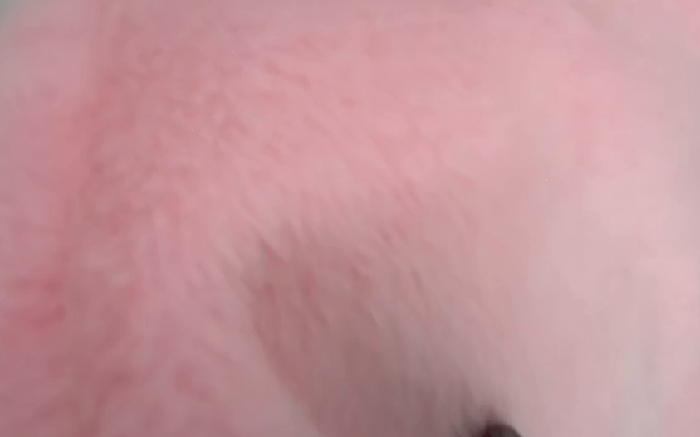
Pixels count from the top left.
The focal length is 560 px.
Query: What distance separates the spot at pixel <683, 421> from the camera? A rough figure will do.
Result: About 17 centimeters.
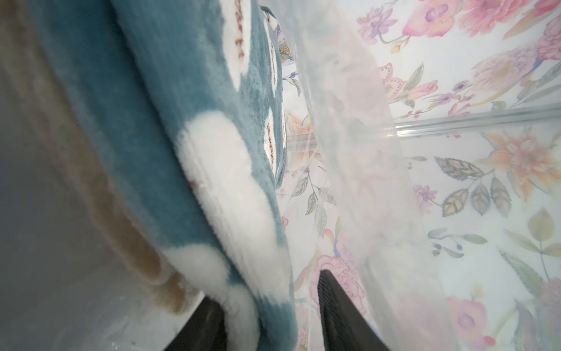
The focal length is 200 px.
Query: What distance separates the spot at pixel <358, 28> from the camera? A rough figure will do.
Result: About 40 centimeters.
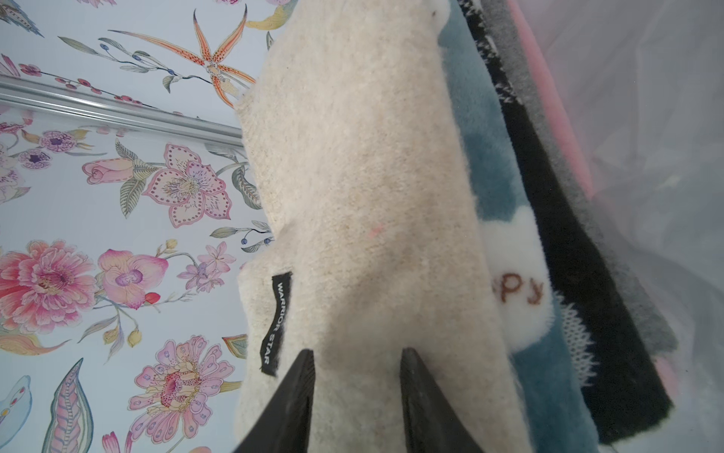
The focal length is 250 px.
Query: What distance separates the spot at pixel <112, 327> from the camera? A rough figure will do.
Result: About 42 centimeters.
